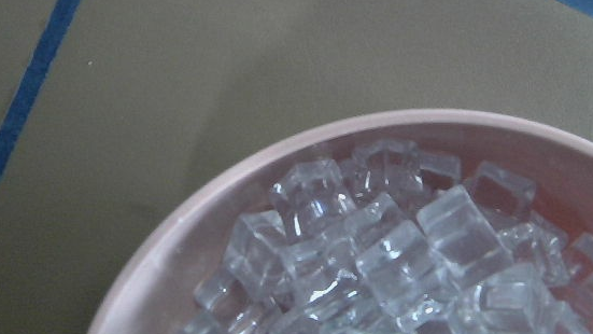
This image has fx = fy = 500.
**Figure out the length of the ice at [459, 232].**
About 29 mm.

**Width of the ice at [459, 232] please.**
19 mm or so.

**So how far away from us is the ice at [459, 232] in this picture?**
It's about 164 mm away.

